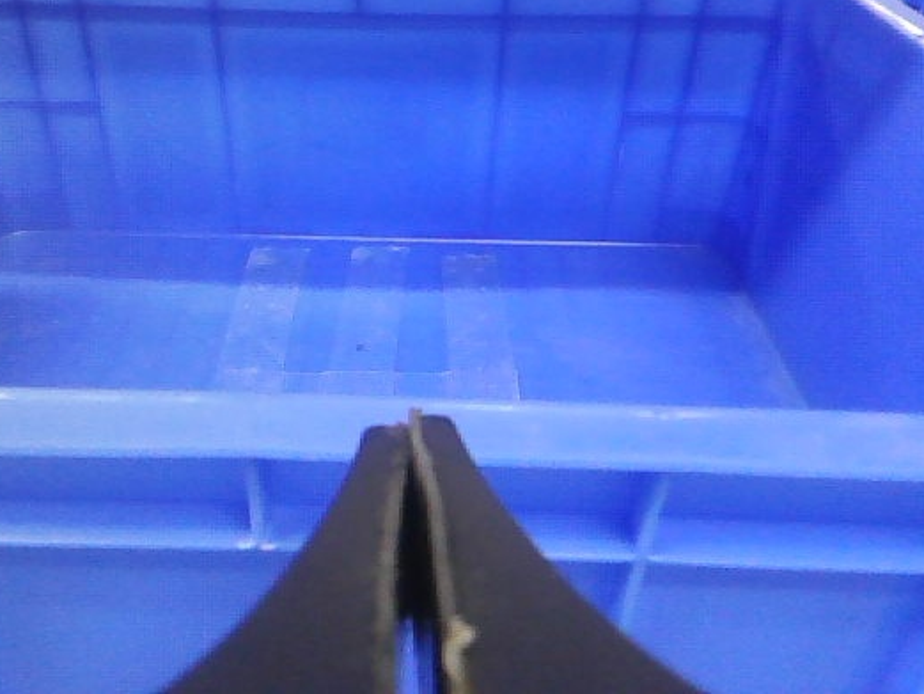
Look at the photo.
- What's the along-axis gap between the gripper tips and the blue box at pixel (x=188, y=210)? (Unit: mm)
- 353 mm more.
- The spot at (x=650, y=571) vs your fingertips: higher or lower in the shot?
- The spot at (x=650, y=571) is lower in the shot.
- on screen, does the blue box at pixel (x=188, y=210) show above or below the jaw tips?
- The blue box at pixel (x=188, y=210) appears above the jaw tips in the photo.
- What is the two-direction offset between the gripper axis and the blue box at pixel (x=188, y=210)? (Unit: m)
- It's 0.117 m to the left and 0.076 m down.
